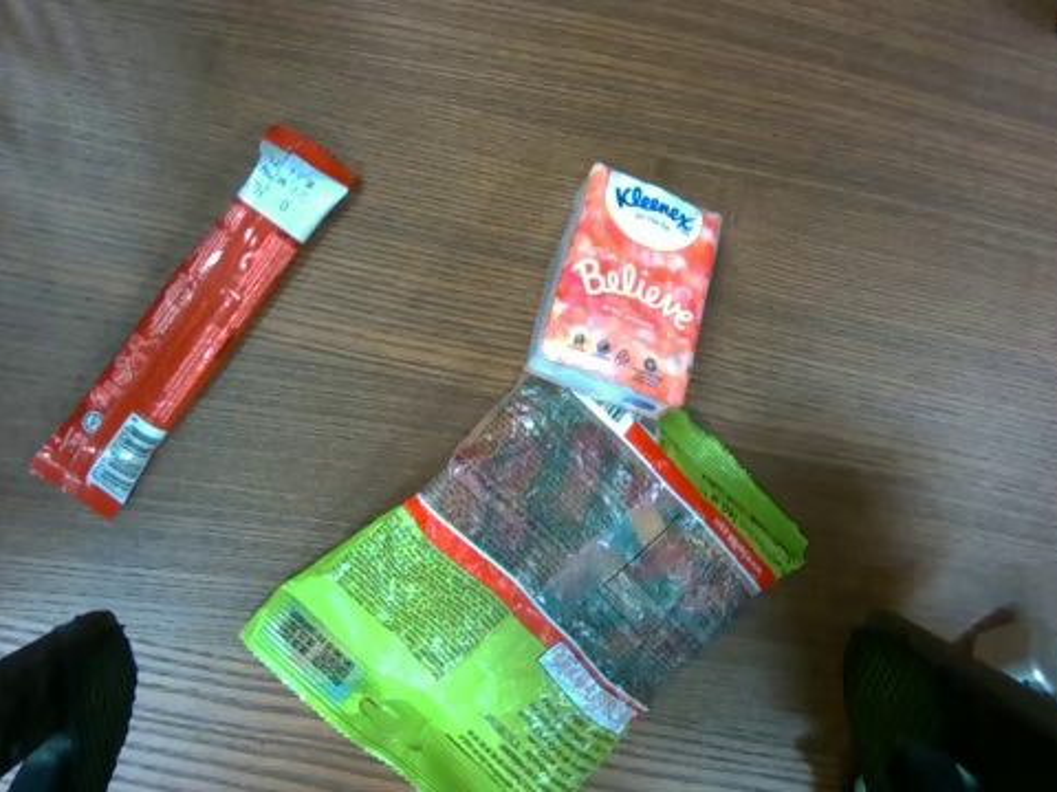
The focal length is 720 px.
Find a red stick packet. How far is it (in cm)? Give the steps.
Position in the image: (91, 458)
Edge pixels: (70, 494), (318, 146)
Span in pixels = sqrt((318 - 70)**2 + (494 - 146)**2) = 427 px
True span ~ 15.3 cm
Depth = focal length * true span / span in pixels = 720 * 15.3 / 427 = 25.8 cm
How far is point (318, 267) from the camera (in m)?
0.260
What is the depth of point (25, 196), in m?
0.246
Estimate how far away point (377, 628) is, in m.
0.264
